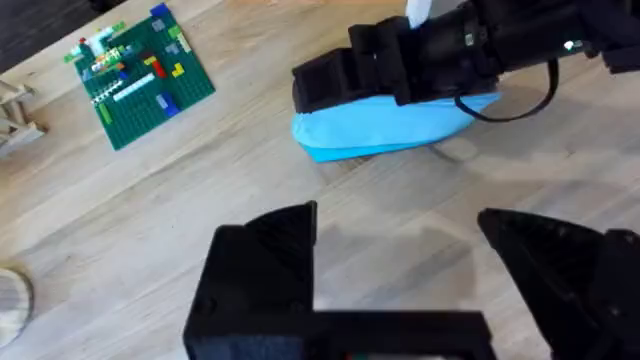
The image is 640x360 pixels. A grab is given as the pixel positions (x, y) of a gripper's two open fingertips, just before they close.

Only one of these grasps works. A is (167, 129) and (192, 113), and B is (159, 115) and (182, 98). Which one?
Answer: B

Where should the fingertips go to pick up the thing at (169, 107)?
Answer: [[157, 113], [182, 98]]

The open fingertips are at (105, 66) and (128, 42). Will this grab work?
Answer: No

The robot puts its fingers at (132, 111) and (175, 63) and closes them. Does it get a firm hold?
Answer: No

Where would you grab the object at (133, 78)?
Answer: [[103, 88], [147, 40]]

